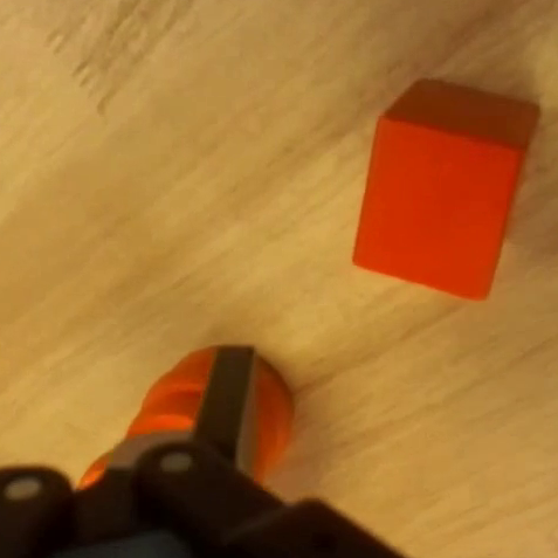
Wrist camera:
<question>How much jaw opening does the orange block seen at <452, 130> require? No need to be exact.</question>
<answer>The orange block seen at <452, 130>: about 0.03 m.</answer>
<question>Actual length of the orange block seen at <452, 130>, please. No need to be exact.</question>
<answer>About 0.04 m, I think.</answer>
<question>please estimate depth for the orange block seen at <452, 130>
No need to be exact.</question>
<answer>Around 0.16 m.</answer>
